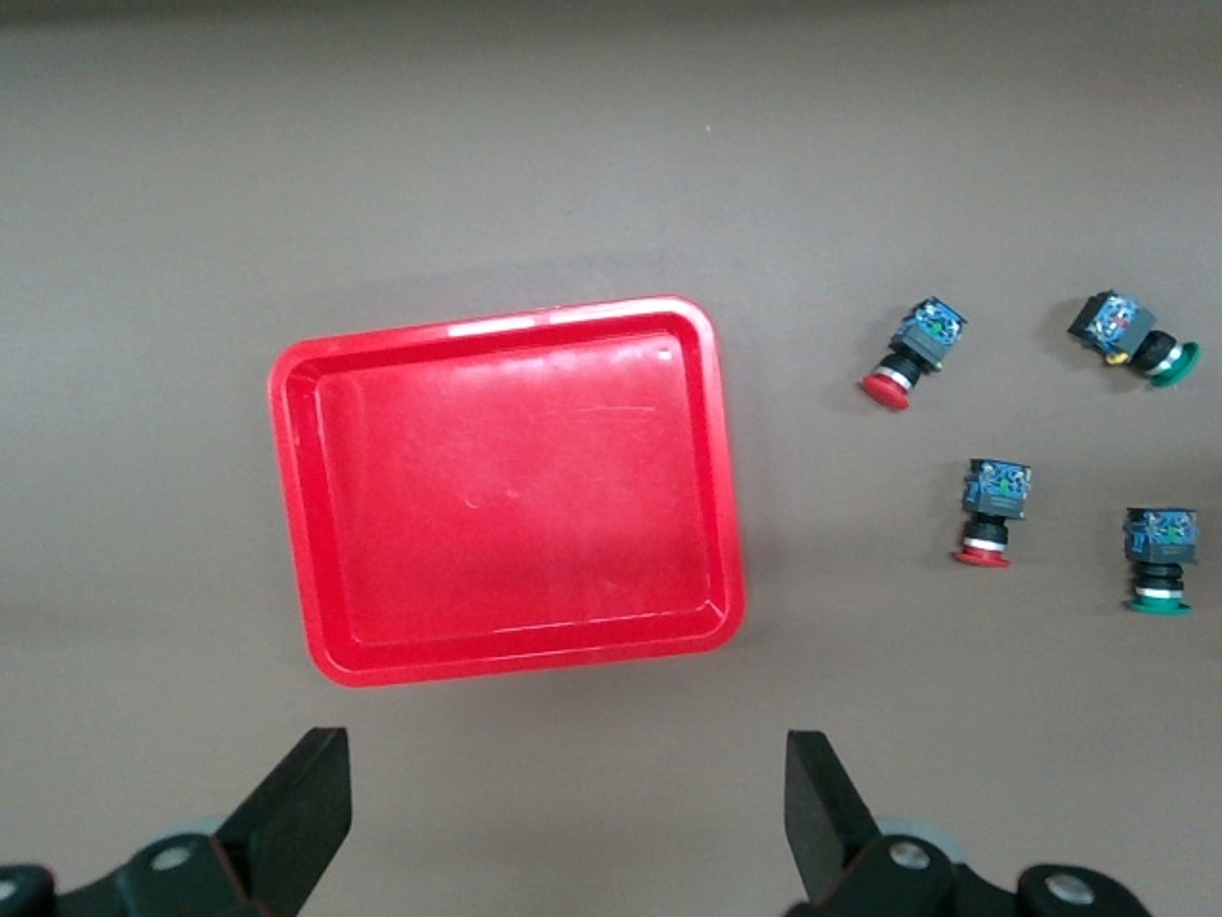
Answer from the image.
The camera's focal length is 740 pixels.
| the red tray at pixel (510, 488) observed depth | 57.2 centimetres |
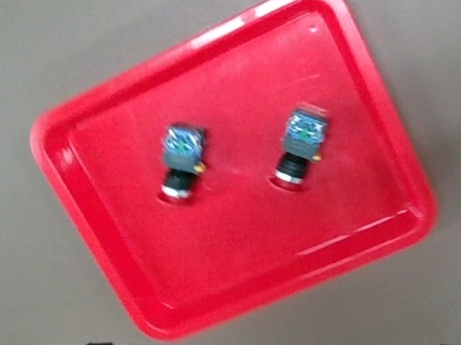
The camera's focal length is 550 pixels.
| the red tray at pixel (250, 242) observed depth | 56.3 centimetres |
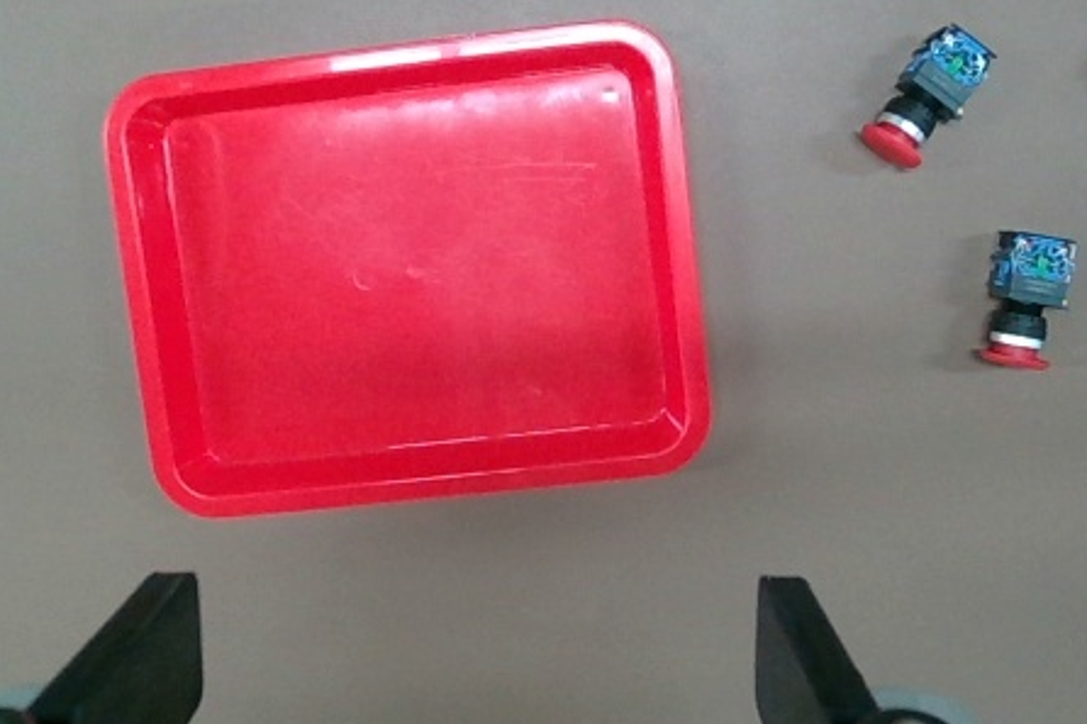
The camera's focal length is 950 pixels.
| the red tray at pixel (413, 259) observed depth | 57.2 centimetres |
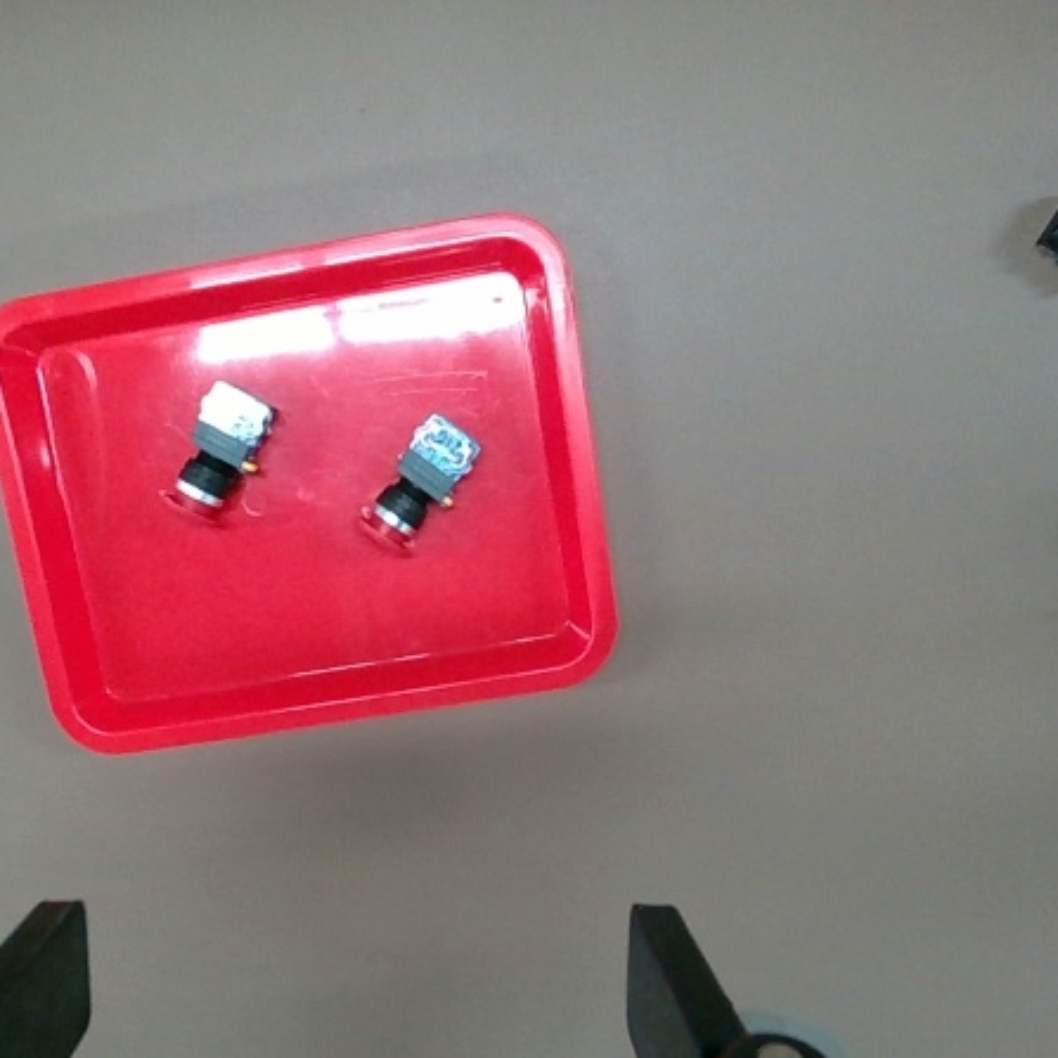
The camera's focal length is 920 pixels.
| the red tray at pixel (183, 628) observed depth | 55.5 centimetres |
